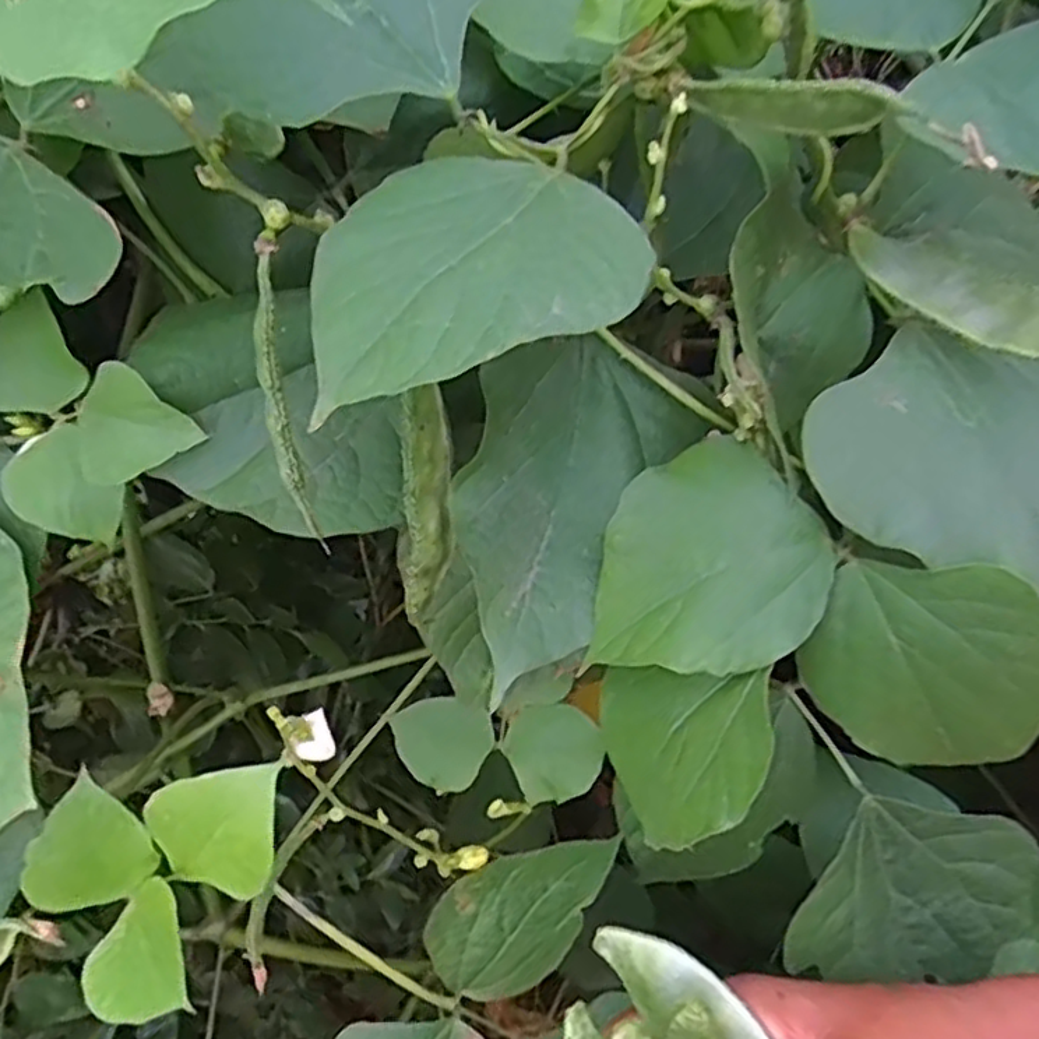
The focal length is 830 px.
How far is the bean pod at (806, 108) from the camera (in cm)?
16.4
